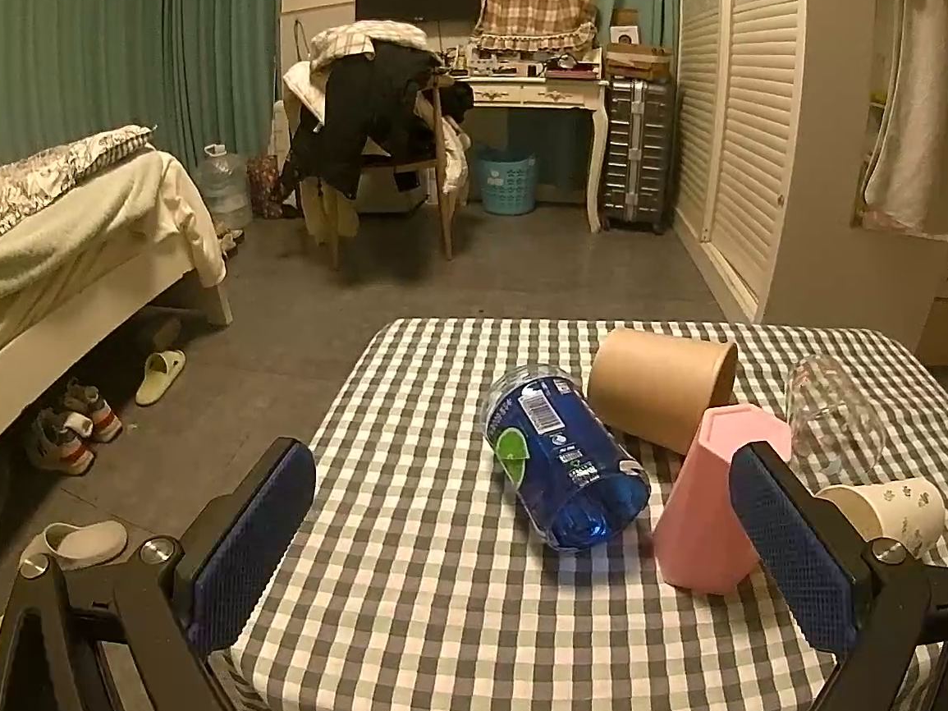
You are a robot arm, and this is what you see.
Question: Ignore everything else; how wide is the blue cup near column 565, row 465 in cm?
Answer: 6.2

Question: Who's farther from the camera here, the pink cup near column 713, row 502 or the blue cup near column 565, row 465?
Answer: blue cup

